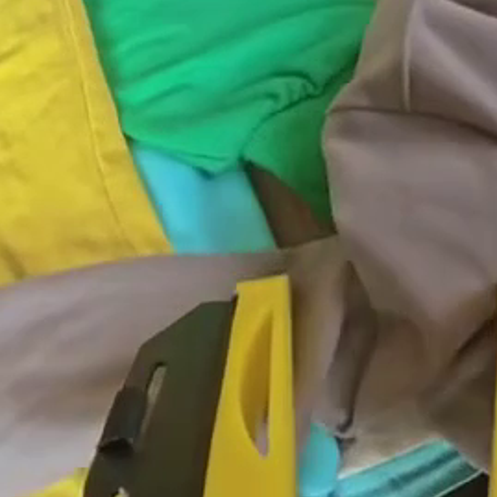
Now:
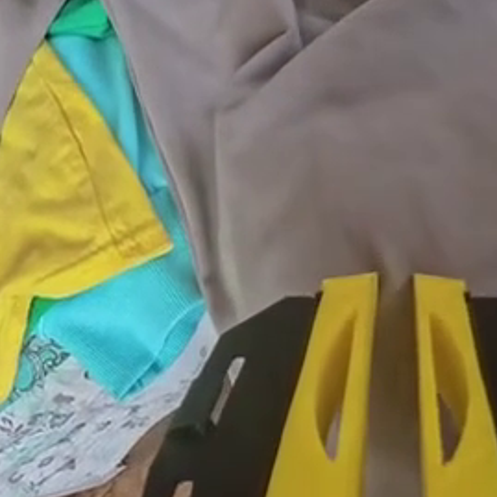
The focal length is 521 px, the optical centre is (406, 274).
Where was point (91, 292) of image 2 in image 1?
out of view
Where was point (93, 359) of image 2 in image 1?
out of view
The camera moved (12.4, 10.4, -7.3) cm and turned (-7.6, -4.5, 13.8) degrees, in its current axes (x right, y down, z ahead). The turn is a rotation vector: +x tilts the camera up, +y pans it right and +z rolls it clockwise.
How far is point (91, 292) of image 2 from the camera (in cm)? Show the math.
Match in image 1: out of view, so can't triangulate
Estimated depth ≈ 24.4 cm
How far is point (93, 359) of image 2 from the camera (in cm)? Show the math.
Match in image 1: out of view, so can't triangulate
Estimated depth ≈ 25.3 cm
